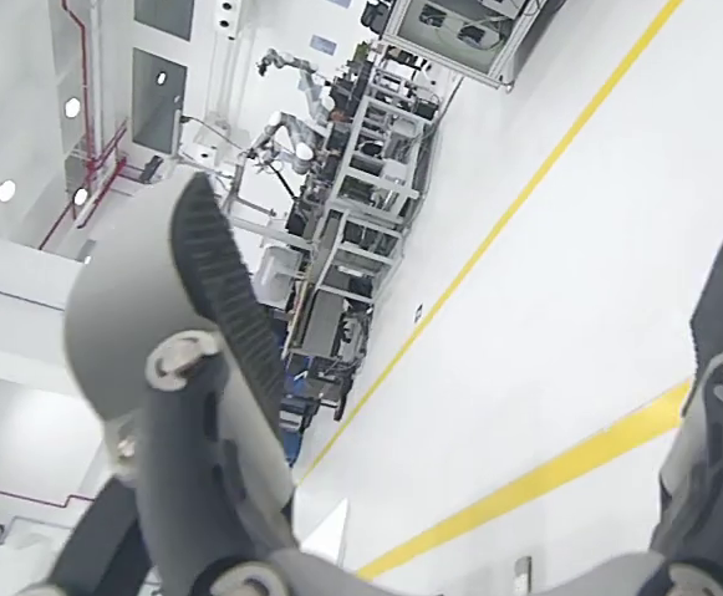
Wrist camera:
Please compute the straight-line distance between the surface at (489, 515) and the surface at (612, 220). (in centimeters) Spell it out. one hundred nineteen centimetres
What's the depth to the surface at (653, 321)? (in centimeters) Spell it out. one hundred sixty-one centimetres
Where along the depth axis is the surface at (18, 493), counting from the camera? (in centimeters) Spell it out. six hundred seventy-three centimetres
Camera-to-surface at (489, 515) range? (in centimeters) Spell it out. two hundred twenty-nine centimetres
